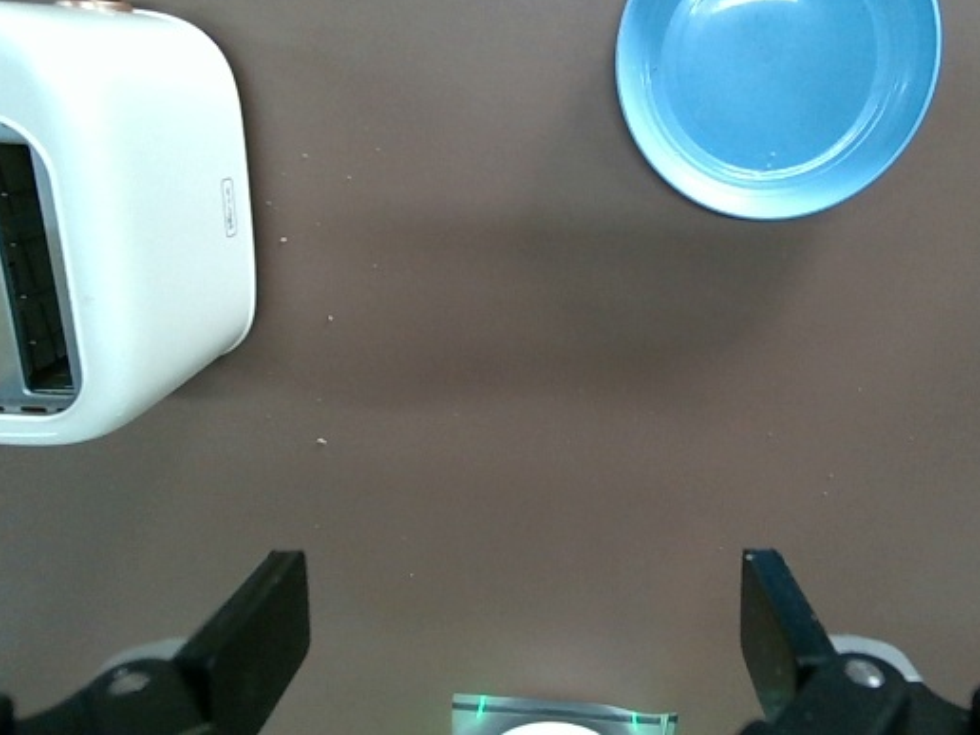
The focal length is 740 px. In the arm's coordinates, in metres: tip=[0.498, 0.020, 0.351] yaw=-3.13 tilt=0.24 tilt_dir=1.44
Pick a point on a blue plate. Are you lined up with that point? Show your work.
Blue plate: at (777, 59)
Spot straight below the gripper: (576, 209)
Error right in the picture ≈ 0.130 m
Error up in the picture ≈ 0.096 m
Picture right, in the arm's axes = (cos(yaw), sin(yaw)) = (cos(-3.13), sin(-3.13)) = (-1.000, -0.012)
Picture up, in the arm's axes = (-sin(yaw), cos(yaw)) = (0.012, -1.000)
Move = error right * picture right + error up * picture up = 0.130 * (-1.000, -0.012) + 0.096 * (0.012, -1.000) = (-0.129, -0.098) m
Target = tip + move = (0.498, 0.020) + (-0.129, -0.098) = (0.369, -0.078) m
Distance to move = sqrt((-0.129)^2 + (-0.098)^2) = 0.162 m
Lined up (within 0.02 m)? 0.162 >= 0.02, so no
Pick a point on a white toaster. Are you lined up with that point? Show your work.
White toaster: at (105, 211)
Spot straight below the gripper: (576, 209)
Error right in the picture ≈ -0.223 m
Error up in the picture ≈ 0.038 m
Picture right, in the arm's axes = (cos(yaw), sin(yaw)) = (cos(-3.13), sin(-3.13)) = (-1.000, -0.012)
Picture up, in the arm's axes = (-sin(yaw), cos(yaw)) = (0.012, -1.000)
Move = error right * picture right + error up * picture up = -0.223 * (-1.000, -0.012) + 0.038 * (0.012, -1.000) = (0.223, -0.035) m
Target = tip + move = (0.498, 0.020) + (0.223, -0.035) = (0.721, -0.015) m
Distance to move = sqrt(0.223^2 + (-0.035)^2) = 0.226 m
Lined up (within 0.02 m)? 0.226 >= 0.02, so no
